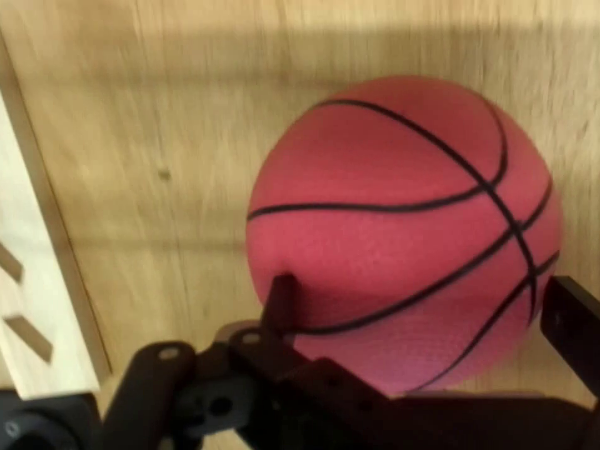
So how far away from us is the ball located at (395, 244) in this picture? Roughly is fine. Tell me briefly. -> Seen from the camera, the ball located at (395, 244) lies at a depth of 14 cm.
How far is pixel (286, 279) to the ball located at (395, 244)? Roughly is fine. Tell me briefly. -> Between pixel (286, 279) and the ball located at (395, 244), the distance is 4 cm.
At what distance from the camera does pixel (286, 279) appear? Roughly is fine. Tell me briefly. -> The depth of pixel (286, 279) is 15 cm.
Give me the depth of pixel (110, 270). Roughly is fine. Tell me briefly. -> In camera coordinates, pixel (110, 270) has a depth of 27 cm.
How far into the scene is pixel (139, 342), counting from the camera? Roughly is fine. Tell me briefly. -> The camera sees pixel (139, 342) at a depth of 28 cm.
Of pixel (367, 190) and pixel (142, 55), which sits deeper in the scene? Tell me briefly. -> Seen from the camera, of pixel (367, 190) and pixel (142, 55) the further one is pixel (142, 55).
